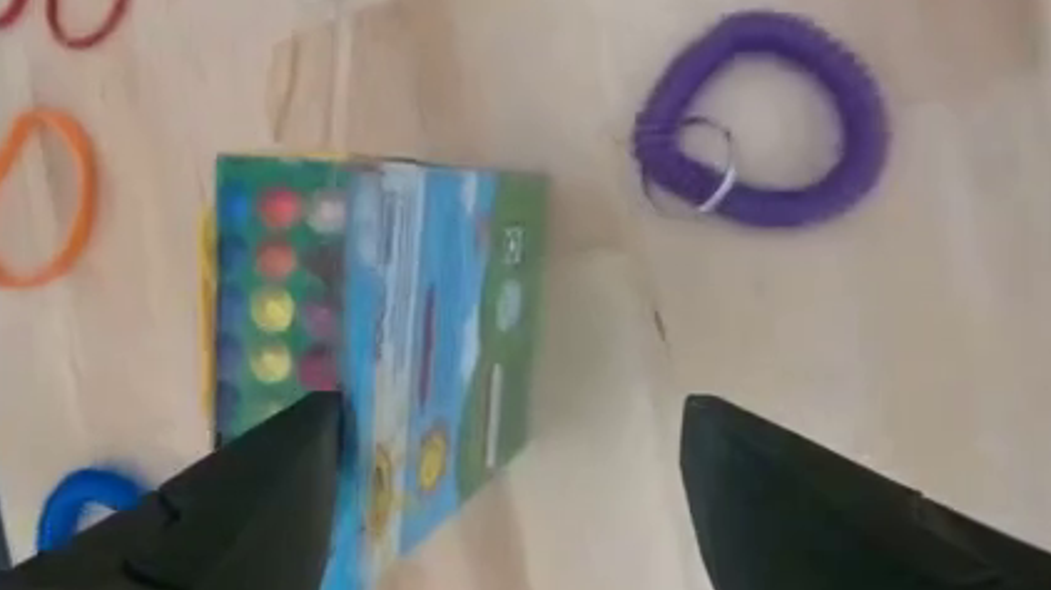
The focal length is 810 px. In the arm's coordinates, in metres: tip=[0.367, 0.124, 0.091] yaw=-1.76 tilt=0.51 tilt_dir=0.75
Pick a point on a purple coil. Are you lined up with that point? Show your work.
Purple coil: pixel (763, 33)
Spot straight below the gripper: (656, 338)
Gap right in the image ≈ 0.023 m
Gap up in the image ≈ 0.071 m
Image right, in the arm's axes = (cos(yaw), sin(yaw)) = (cos(-1.76), sin(-1.76)) = (-0.188, -0.982)
Image up, in the arm's axes = (-sin(yaw), cos(yaw)) = (0.982, -0.188)
Move = gap right × image right + gap up × image up = 0.023 × (-0.188, -0.982) + 0.071 × (0.982, -0.188) = (0.065, -0.036) m
Target = tip + move = (0.367, 0.124) + (0.065, -0.036) = (0.432, 0.088) m
Distance to move = √(0.065² + (-0.036)²) = 0.074 m
Lined up (within 0.02 m)? 0.074 ≥ 0.02, so no
